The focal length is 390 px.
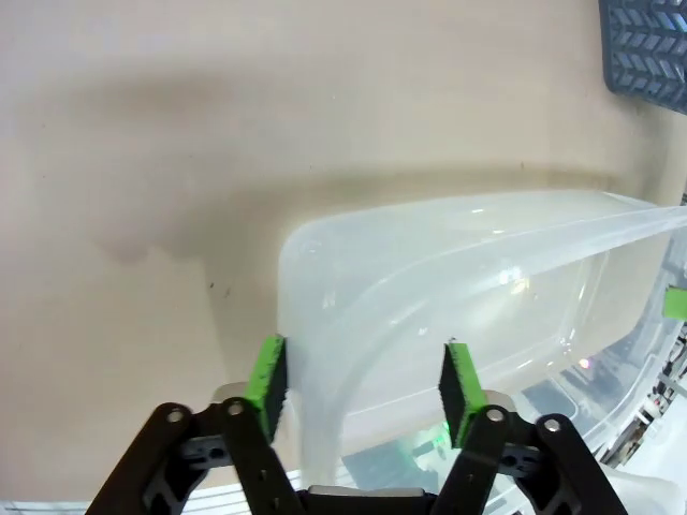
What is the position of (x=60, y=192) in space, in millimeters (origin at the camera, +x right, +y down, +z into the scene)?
(-112, -28, 124)

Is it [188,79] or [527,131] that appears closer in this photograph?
[188,79]

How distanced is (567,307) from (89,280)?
35.3cm

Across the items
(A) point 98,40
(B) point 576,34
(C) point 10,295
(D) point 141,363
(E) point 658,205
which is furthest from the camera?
(E) point 658,205

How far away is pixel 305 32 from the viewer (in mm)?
138

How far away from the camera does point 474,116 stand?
0.617 ft

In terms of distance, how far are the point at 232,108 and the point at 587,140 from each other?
0.244m

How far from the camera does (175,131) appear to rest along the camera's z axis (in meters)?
0.135

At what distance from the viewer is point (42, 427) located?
15.6 centimetres

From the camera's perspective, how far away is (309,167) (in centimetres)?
16.5

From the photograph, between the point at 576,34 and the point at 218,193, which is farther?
the point at 576,34

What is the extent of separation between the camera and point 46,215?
0.407ft

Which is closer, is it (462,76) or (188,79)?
(188,79)

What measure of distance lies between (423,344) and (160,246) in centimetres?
16.7

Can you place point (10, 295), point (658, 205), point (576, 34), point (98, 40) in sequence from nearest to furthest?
point (98, 40) < point (10, 295) < point (576, 34) < point (658, 205)

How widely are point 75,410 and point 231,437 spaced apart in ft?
0.458

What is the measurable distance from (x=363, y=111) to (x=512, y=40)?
0.336 ft

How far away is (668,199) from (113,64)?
1.747ft

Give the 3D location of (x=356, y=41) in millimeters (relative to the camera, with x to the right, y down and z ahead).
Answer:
(6, -95, 148)

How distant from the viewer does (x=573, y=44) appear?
0.195 m

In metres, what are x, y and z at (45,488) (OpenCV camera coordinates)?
(-0.199, 0.151, 0.171)

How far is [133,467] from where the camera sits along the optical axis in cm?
7.4

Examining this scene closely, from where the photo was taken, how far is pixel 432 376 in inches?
10.23
